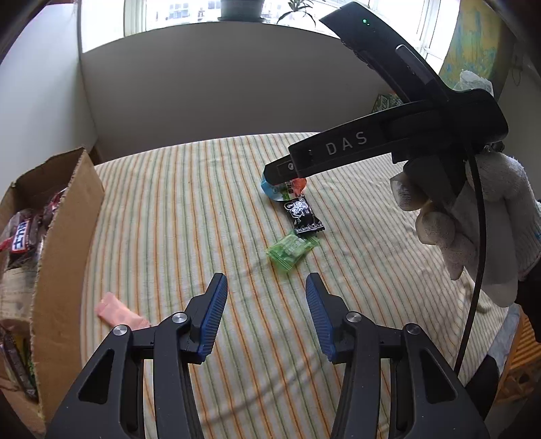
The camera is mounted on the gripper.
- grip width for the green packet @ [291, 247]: 2.3 cm.
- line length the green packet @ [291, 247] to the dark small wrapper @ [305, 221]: 3.0 cm.
